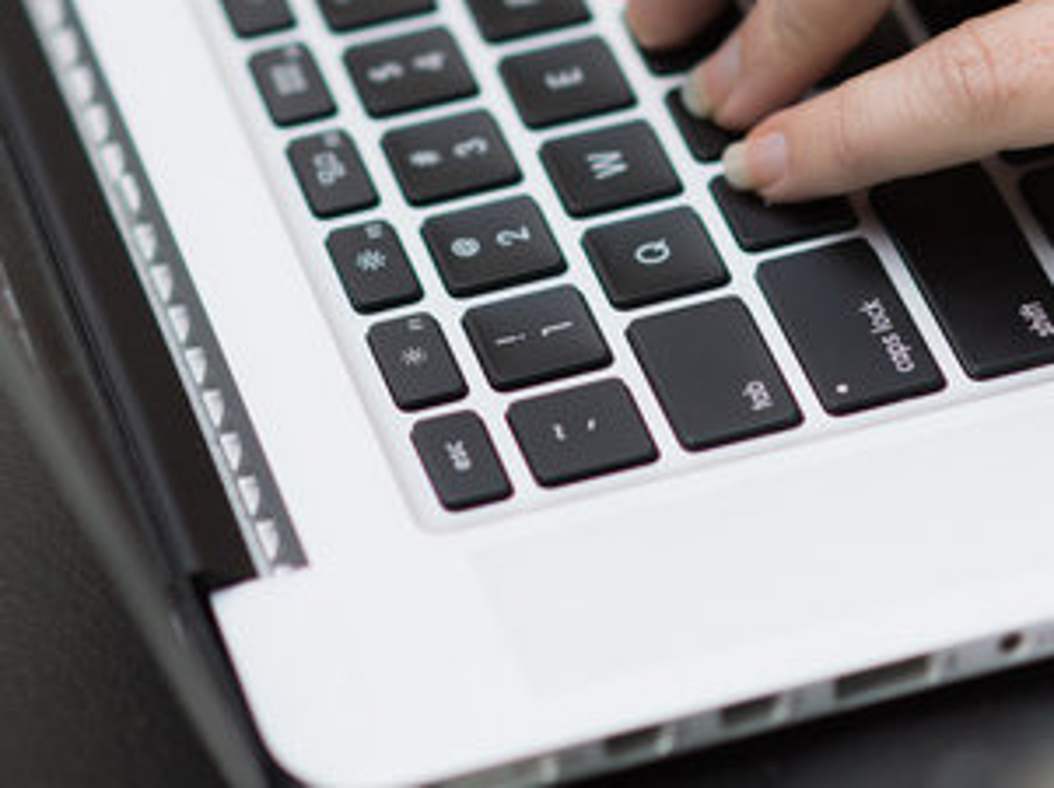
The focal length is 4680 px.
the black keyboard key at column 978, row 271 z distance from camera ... 28.5 inches
